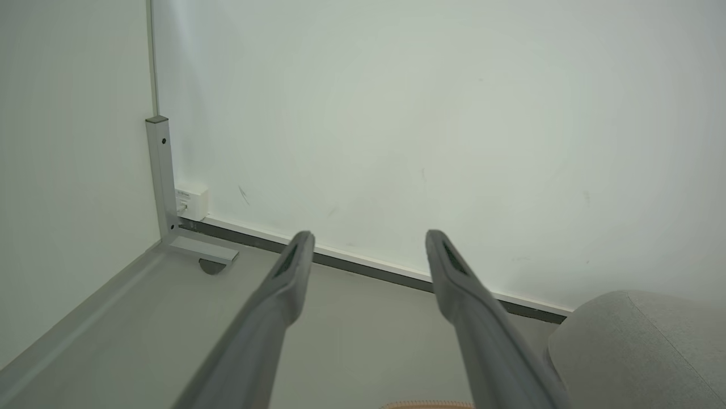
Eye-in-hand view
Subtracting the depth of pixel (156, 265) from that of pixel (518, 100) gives -3.8 inches.
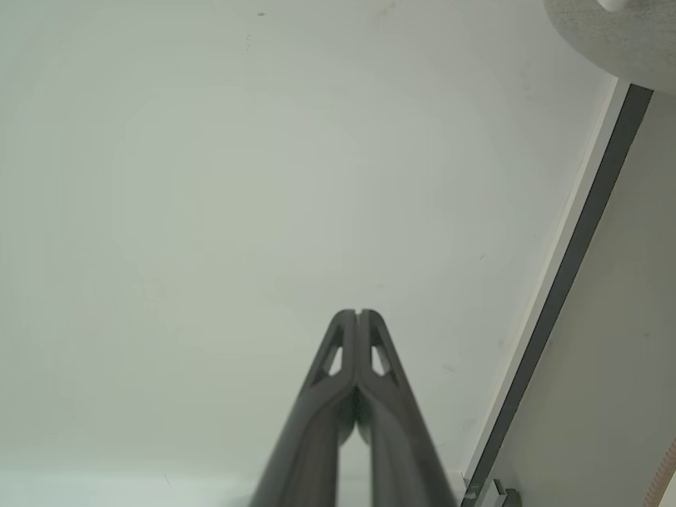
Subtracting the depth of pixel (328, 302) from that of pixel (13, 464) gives 7.2 inches.
